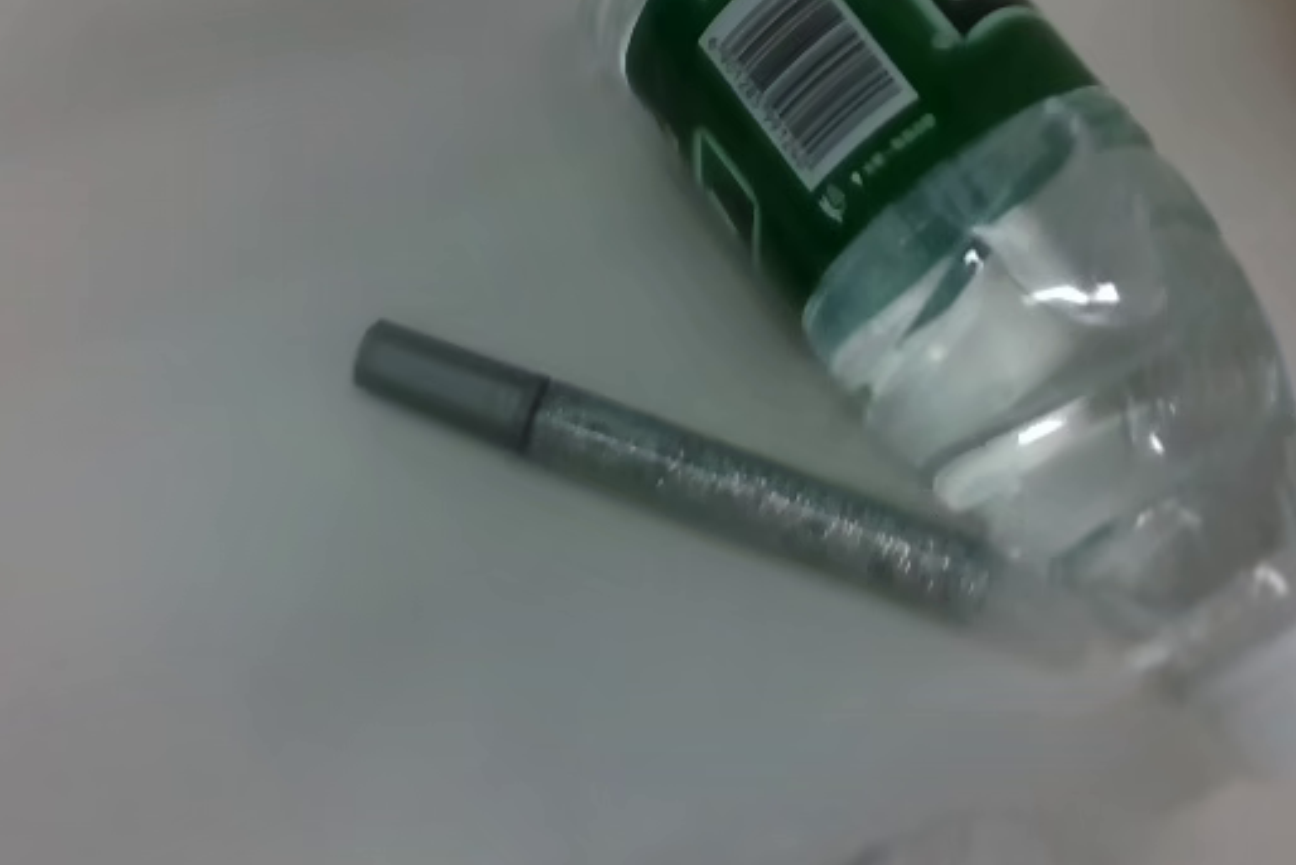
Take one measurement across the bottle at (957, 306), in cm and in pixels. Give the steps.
Actual size ≈ 5.6 cm
Endpoints: (845, 389), (1160, 158)
Size in pixels = √((1160 − 845)² + (389 − 158)²) = 391 px
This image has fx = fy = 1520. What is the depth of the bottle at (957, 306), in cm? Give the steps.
Distance from the camera = focal length × actual size / size in pixels = 1520 × 5.6 / 391 = 21.8 cm
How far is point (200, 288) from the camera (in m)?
0.268
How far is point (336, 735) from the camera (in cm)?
24.3
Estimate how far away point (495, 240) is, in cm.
27.3
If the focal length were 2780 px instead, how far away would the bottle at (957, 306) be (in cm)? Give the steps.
Distance from the camera = focal length × actual size / size in pixels = 2780 × 5.6 / 391 = 39.8 cm
